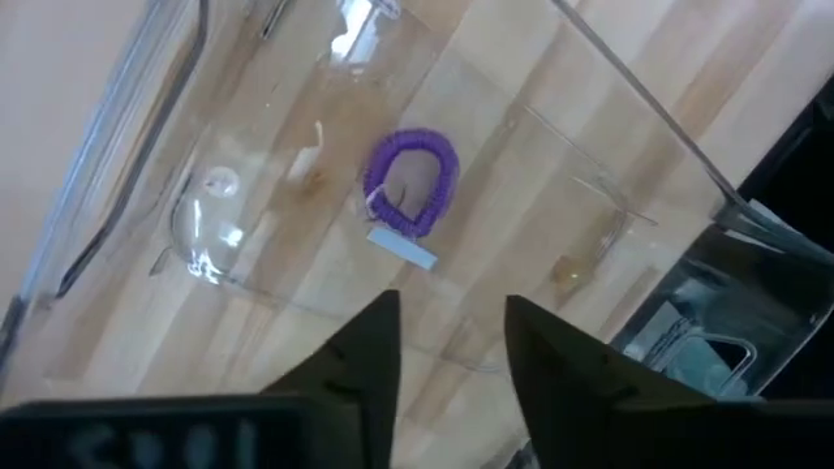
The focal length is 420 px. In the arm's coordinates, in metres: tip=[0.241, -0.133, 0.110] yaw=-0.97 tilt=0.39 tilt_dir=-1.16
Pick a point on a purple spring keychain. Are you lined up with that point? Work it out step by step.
Purple spring keychain: pixel (412, 138)
Spot straight below the gripper: (358, 194)
Gap right in the image ≈ 0.026 m
Gap up in the image ≈ 0.024 m
Image right, in the arm's axes = (cos(yaw), sin(yaw)) = (cos(-0.97), sin(-0.97)) = (0.565, -0.825)
Image up, in the arm's axes = (-sin(yaw), cos(yaw)) = (0.825, 0.565)
Move = gap right × image right + gap up × image up = 0.026 × (0.565, -0.825) + 0.024 × (0.825, 0.565) = (0.034, -0.008) m
Target = tip + move = (0.241, -0.133) + (0.034, -0.008) = (0.275, -0.141) m
Distance to move = √(0.034² + (-0.008)²) = 0.035 m
Lined up (within 0.02 m)? 0.035 ≥ 0.02, so no
